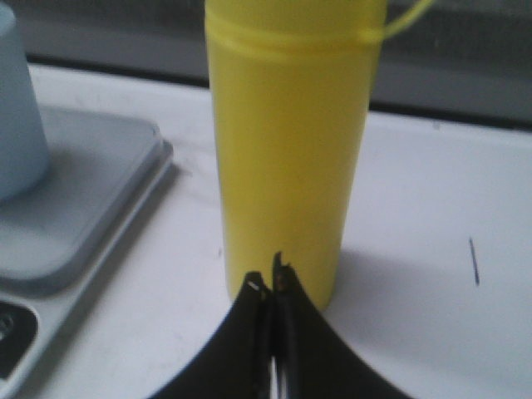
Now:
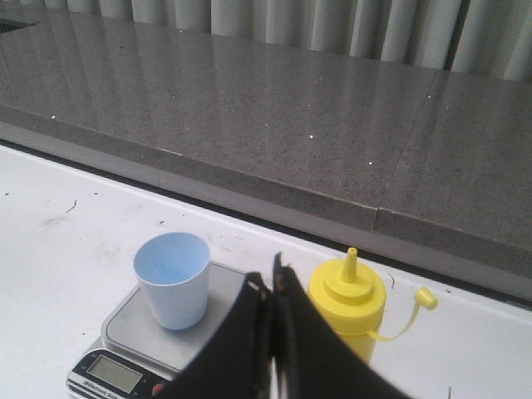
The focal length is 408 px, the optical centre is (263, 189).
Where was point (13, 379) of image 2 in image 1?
out of view
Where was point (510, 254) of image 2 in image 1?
[524, 53]
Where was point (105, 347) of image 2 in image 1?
out of view
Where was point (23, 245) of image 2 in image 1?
out of view
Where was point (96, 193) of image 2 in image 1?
out of view
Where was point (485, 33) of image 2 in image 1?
out of view
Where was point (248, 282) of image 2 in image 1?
on the gripper
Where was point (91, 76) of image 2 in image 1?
out of view
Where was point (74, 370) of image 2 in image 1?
out of view
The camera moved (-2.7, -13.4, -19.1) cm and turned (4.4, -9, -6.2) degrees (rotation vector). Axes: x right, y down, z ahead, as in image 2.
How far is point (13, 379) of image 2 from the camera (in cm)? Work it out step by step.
Match in image 1: out of view, so can't triangulate
Estimated depth ≈ 42.2 cm
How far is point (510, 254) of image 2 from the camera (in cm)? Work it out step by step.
Match in image 1: (524, 53)
Lens distortion: small
Without the rotation = (524, 53) rotated by (-4.4, 9, 6.2) degrees = (632, 107)
Parallax in y = 107 − 254 = -147 px
Pixels from centre = 107 − 189 = -82 px
Depth = (focal length × move down − pixels from centre × move ahead) / parallax = (408 × (-13.4) − (-82) × (-19.1)) / (-147) = (-5467.2 − 1566.2) / (-147) = -7033.4 / (-147) = 47.8 cm
